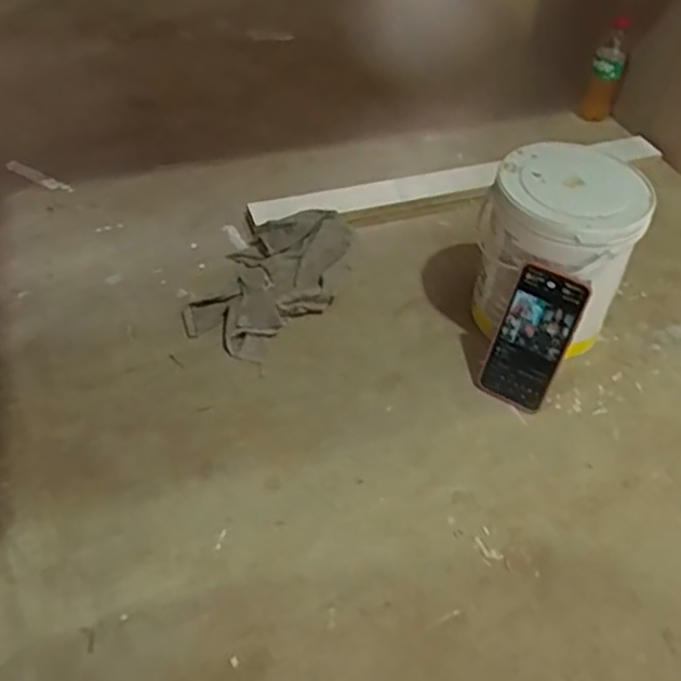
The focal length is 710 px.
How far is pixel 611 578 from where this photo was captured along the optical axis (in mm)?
693

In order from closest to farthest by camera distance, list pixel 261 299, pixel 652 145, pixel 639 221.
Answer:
1. pixel 639 221
2. pixel 261 299
3. pixel 652 145

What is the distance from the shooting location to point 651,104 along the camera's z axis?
1152 millimetres

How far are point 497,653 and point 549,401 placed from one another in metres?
0.287

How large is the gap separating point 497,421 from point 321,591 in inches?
10.76

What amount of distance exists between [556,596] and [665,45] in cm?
87.4

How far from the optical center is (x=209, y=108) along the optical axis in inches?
49.35

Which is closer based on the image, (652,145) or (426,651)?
(426,651)

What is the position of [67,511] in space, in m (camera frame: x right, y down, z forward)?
(-0.266, 0.166, 0.709)

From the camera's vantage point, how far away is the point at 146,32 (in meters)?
1.423

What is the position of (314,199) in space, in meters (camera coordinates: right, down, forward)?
(-0.039, -0.206, 1.021)

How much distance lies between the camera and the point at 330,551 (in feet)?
2.300

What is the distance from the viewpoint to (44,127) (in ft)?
3.674

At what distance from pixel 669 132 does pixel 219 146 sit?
0.753m

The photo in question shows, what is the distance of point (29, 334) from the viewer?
33.69 inches

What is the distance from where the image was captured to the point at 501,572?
69.8cm

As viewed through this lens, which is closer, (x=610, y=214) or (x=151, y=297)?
(x=610, y=214)

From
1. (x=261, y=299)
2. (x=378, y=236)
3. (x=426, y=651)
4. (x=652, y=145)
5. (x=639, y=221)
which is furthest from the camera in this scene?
(x=652, y=145)

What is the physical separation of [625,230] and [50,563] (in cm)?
65.2

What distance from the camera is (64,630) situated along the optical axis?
2.106ft

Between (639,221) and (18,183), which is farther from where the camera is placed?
(18,183)

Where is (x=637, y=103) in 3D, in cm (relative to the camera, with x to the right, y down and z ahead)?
(50.2, -40.1, 117.5)

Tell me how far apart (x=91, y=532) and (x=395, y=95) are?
0.958 metres
